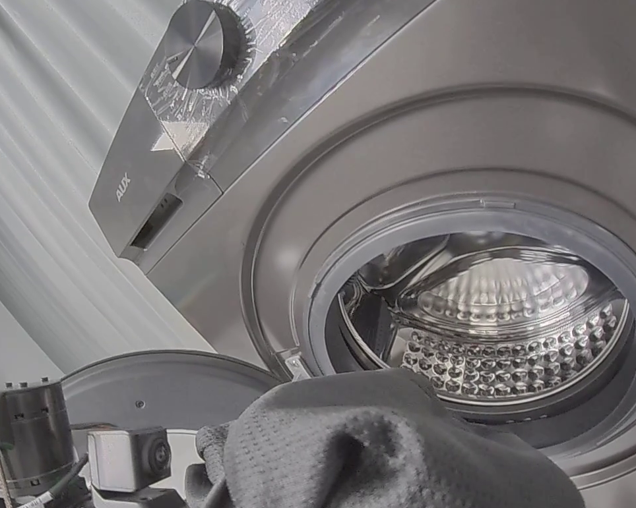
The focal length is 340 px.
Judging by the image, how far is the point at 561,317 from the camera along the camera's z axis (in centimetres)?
50.4

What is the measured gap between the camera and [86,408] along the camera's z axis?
0.931 feet

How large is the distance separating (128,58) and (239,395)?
94.8 cm

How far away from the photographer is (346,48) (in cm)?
18.3

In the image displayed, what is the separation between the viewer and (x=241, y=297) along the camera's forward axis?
14.01 inches

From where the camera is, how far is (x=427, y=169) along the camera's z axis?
0.219 metres

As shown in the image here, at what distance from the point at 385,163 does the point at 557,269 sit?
0.444 meters

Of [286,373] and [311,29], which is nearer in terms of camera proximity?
[311,29]

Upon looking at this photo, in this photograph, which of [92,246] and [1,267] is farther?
[1,267]

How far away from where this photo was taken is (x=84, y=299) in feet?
5.670

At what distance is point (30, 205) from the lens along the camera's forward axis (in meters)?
1.437

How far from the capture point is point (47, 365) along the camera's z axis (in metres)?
2.965

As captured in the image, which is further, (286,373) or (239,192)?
(286,373)

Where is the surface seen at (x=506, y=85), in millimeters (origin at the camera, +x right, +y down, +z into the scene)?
(103, -91, 167)

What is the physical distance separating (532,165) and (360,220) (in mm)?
124

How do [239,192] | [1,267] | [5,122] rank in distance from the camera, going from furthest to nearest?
[1,267], [5,122], [239,192]

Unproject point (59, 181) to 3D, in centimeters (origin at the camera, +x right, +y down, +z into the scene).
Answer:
(-110.2, -33.7, 121.3)

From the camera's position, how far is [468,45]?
161mm

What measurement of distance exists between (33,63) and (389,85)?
56.39 inches

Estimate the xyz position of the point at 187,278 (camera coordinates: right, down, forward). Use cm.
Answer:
(-14.9, 2.7, 37.2)

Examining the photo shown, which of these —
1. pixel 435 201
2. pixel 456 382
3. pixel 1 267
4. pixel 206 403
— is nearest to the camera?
pixel 435 201

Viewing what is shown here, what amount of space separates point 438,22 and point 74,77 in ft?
3.959

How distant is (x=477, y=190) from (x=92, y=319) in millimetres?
2286
